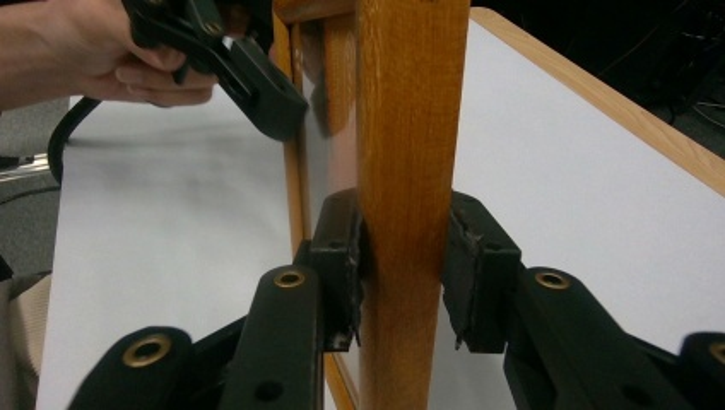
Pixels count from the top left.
(1) the camera and point (476, 287) less than 20 centimeters apart?
A. No B. Yes
Solution: B
(2) From where the camera sits, does point (93, 137) lie nearer than point (553, 308)?
A. No B. Yes
Solution: A
(3) From where this photo was taken, how far away is point (561, 159)?
A. 64.2 centimeters B. 17.7 centimeters C. 122.5 centimeters D. 33.7 centimeters
Solution: D
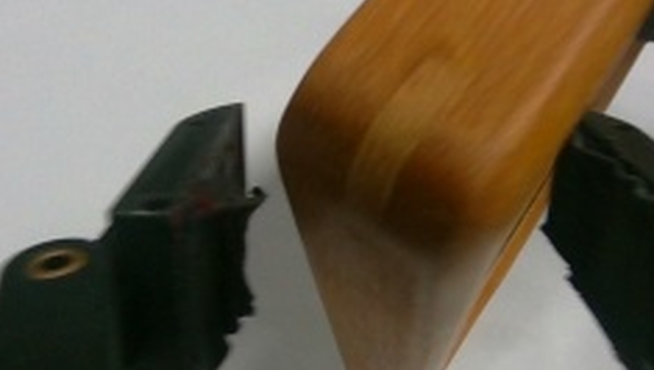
(4) the camera and point (262, 193) less than 36 centimeters apart?
A. Yes B. No
Solution: A
(5) From where the camera sits, does point (237, 212) lie nearer than point (279, 260)?
A. No B. Yes
Solution: B
(6) From where this photo was taken, how far away is point (374, 293)?
A. 10.5 centimeters B. 21.9 centimeters
Solution: A
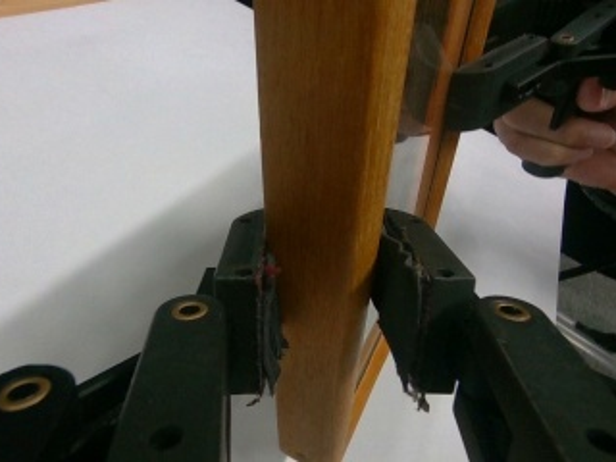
(7) the camera and point (20, 343) less than 30 centimeters apart?
A. Yes B. No
Solution: A
(8) From where the camera sits, does point (588, 156) lie nearer than point (289, 114)?
A. No B. Yes
Solution: A
(9) From where this photo was taken, how far away is point (395, 85)?
A. 4.2 centimeters B. 6.7 centimeters
Solution: B
